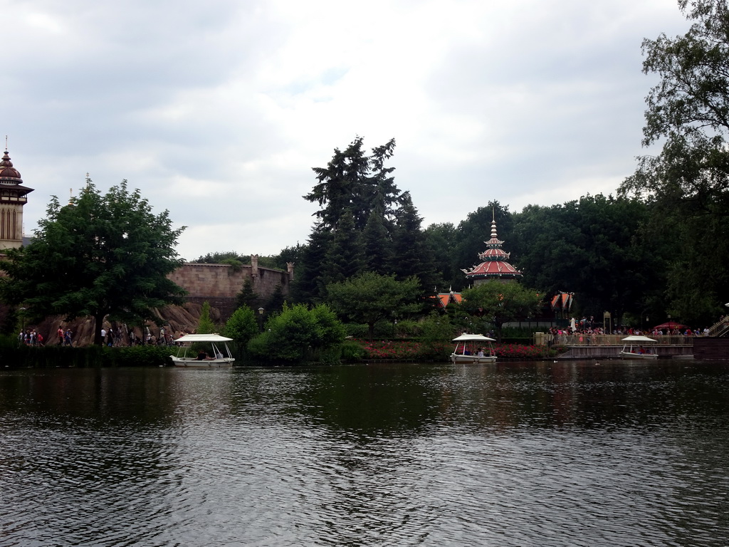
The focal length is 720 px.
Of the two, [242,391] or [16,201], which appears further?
[16,201]

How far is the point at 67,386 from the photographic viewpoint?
26.8 metres

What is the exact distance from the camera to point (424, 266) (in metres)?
60.4

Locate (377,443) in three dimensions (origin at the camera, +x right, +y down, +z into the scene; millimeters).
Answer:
(259, 3337, 14109)

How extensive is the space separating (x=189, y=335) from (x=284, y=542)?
33.9 metres

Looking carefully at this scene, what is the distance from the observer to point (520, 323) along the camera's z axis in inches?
2574

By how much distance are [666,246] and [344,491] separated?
57.8m

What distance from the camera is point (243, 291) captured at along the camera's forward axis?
61875mm

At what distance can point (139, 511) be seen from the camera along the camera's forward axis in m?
9.27

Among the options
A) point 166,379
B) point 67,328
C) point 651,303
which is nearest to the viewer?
point 166,379

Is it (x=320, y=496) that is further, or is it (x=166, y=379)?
(x=166, y=379)

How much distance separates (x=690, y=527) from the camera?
27.7ft

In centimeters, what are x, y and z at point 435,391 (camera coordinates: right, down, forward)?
(245, 407, 2483)

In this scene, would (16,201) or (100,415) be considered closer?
(100,415)

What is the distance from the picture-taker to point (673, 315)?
188 ft

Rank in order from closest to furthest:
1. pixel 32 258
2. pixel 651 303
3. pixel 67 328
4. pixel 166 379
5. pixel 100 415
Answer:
pixel 100 415 < pixel 166 379 < pixel 32 258 < pixel 67 328 < pixel 651 303

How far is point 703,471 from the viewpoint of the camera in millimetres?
11312

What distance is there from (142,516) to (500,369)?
1224 inches

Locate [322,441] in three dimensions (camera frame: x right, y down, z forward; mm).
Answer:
(-833, 3351, 14352)

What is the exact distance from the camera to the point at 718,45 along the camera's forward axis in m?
33.8

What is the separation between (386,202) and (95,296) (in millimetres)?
44245

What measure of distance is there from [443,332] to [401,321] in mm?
5785

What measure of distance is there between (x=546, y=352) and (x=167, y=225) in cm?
2723
